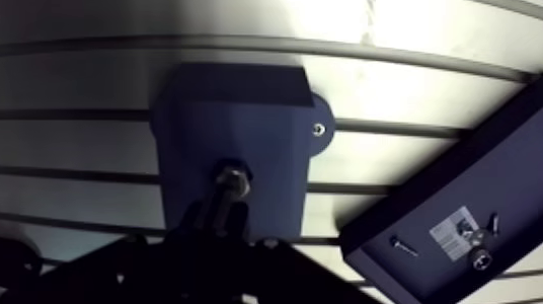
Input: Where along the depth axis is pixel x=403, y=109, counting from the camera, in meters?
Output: ~0.246 meters
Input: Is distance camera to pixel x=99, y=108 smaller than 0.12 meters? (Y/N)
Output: N
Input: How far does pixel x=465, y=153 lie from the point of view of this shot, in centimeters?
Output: ~24.4 centimeters
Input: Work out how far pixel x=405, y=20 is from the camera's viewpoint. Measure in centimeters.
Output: ~21.9 centimeters
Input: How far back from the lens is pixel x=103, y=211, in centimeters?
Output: ~28.7 centimeters
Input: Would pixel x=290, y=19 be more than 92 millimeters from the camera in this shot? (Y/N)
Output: Y
